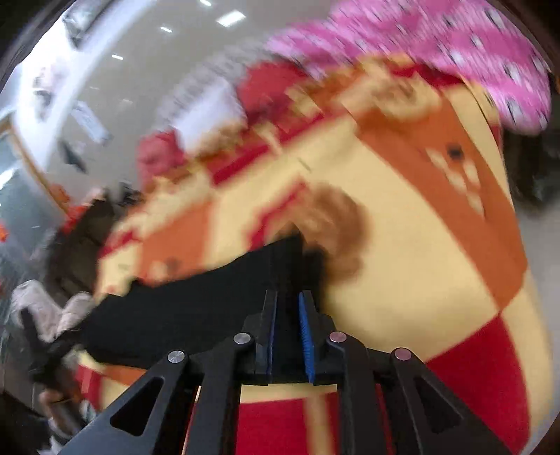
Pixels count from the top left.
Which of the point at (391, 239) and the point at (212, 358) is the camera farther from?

The point at (391, 239).

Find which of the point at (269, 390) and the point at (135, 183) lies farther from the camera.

The point at (135, 183).

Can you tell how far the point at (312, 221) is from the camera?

About 220 mm.

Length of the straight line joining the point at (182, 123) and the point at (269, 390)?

About 1065 mm.

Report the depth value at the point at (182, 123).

About 829 mm.

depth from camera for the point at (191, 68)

About 852 mm.

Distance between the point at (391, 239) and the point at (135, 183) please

About 1844 mm.

